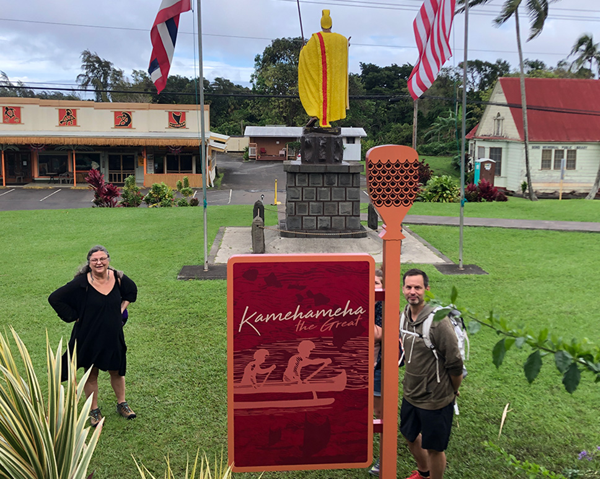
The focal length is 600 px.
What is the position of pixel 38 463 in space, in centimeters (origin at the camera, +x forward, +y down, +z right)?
(276, 104, -121)

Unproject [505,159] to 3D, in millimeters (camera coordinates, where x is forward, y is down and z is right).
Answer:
(33031, -4455, 11403)

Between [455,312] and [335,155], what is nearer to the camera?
[455,312]

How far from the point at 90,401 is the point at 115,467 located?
6.51ft

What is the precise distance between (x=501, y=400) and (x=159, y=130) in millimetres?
31504

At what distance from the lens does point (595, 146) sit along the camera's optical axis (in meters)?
31.4

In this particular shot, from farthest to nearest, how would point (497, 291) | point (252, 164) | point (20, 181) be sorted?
point (252, 164) → point (20, 181) → point (497, 291)

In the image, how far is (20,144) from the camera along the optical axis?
33.6 meters

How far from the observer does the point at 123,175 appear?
119ft

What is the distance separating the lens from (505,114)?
110 feet

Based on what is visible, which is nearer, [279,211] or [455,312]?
[455,312]

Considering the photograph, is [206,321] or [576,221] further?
[576,221]

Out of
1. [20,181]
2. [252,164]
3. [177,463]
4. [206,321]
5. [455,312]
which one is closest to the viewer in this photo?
[455,312]

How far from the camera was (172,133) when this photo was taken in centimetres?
3462

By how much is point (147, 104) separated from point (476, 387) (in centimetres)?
3171

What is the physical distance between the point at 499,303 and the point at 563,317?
1046mm

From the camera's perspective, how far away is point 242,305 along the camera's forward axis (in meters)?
4.22

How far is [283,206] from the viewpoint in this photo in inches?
964

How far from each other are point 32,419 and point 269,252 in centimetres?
982

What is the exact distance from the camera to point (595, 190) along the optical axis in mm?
29891

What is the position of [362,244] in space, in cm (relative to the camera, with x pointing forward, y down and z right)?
(1316, 12, 139)

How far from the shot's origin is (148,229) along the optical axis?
1655 cm

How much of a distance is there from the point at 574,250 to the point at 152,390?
1098 cm
